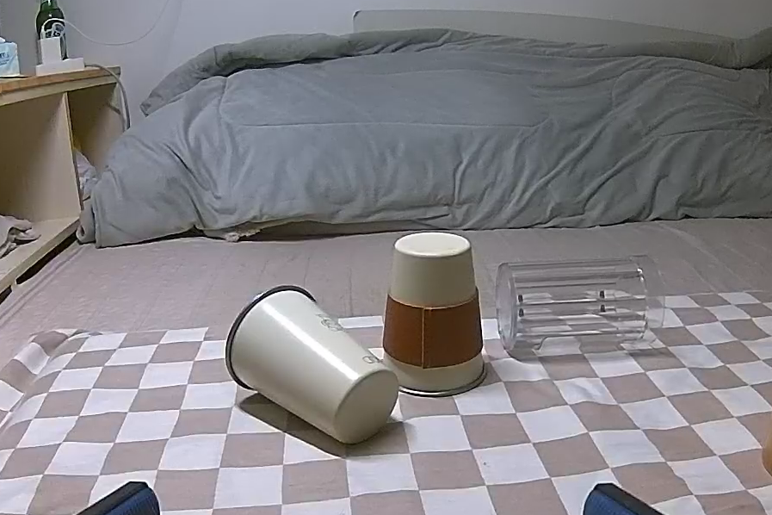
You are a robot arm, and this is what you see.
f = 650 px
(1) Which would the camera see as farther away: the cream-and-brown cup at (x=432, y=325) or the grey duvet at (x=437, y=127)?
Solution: The grey duvet, by depth.
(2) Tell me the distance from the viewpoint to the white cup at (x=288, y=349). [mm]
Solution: About 421 mm from the camera.
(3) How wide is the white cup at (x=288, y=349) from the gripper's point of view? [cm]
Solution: I'd put it at 6 cm.
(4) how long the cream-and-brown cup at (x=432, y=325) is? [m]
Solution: My estimate is 0.12 m.
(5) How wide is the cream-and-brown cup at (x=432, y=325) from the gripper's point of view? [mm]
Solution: 69 mm wide.
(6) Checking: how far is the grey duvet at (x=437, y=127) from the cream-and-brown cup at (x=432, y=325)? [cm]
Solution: 78 cm or so.
